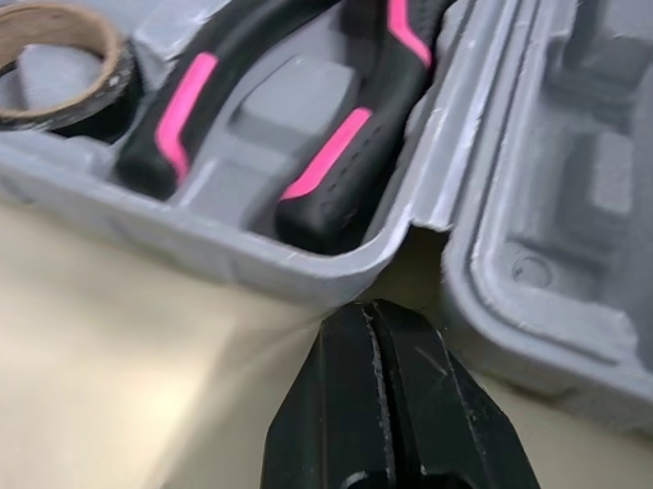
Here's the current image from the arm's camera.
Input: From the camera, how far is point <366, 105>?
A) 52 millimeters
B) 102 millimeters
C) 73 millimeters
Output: B)
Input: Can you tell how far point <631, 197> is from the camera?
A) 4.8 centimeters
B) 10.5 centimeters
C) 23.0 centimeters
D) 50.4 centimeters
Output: B)
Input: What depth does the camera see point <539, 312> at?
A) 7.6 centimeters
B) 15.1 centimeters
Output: A)
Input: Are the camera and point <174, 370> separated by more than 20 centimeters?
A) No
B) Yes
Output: A)
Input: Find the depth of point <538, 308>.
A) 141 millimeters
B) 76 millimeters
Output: B)
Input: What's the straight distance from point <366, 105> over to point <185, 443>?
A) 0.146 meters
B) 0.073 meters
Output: B)
